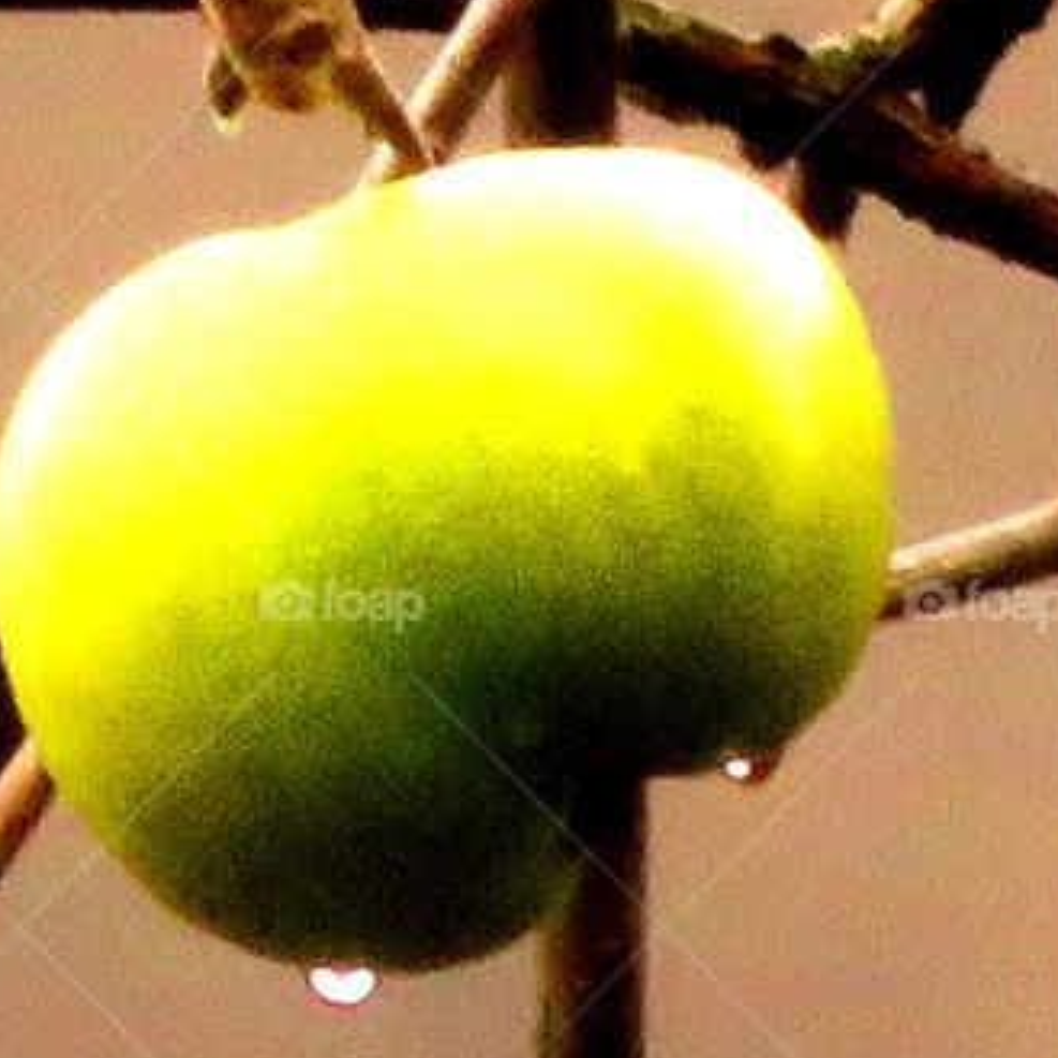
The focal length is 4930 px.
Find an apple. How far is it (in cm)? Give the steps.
Location: (438, 535)
Edge pixels: (40, 747), (857, 310)
Span in the image = √((857 − 40)² + (747 − 310)²) = 927 px
Real span ≈ 6.7 cm
Distance = focal length × real span ÷ span in the image = 4930 × 6.7 ÷ 927 = 35.6 cm
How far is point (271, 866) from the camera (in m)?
0.365
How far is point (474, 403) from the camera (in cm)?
35.3
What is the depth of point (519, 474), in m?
0.354
